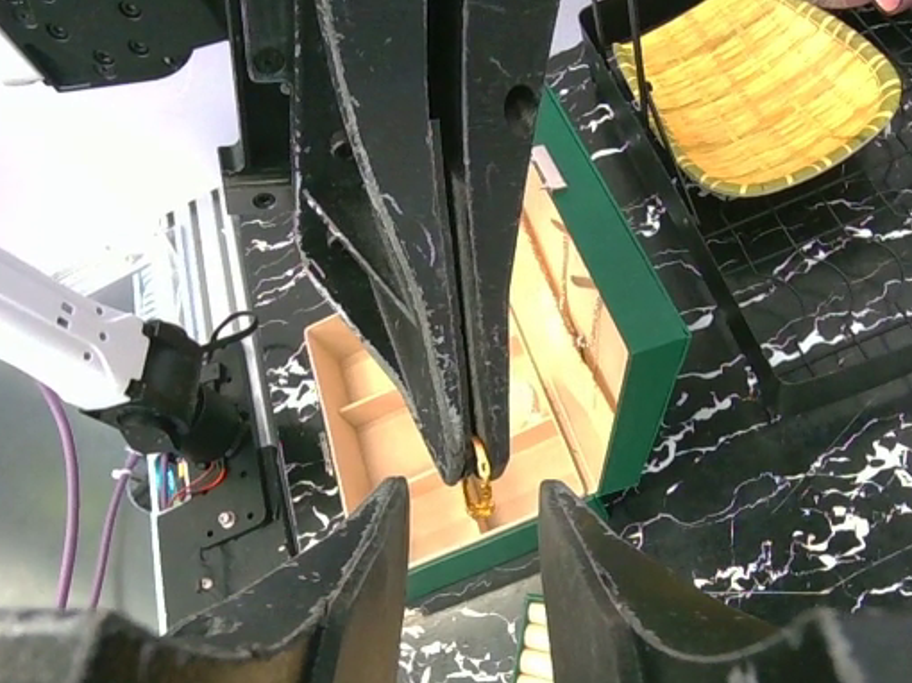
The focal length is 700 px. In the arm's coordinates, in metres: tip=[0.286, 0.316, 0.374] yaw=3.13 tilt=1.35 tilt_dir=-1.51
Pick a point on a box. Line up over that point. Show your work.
Box: at (594, 362)
Going straight down, the gripper lands at: (637, 666)
Error right in the picture ≈ 0.001 m
Error up in the picture ≈ 0.163 m
Picture right, in the arm's axes = (cos(yaw), sin(yaw)) = (cos(3.13), sin(3.13)) = (-1.000, 0.012)
Picture up, in the arm's axes = (-sin(yaw), cos(yaw)) = (-0.012, -1.000)
Move = error right · picture right + error up · picture up = 0.001 · (-1.000, 0.012) + 0.163 · (-0.012, -1.000) = (-0.003, -0.163) m
Goal = tip + move = (0.286, 0.316) + (-0.003, -0.163) = (0.283, 0.153) m
Distance to move = √((-0.003)² + (-0.163)²) = 0.163 m
Lined up to begin with (within 0.02 m)? 0.163 ≥ 0.02, so no
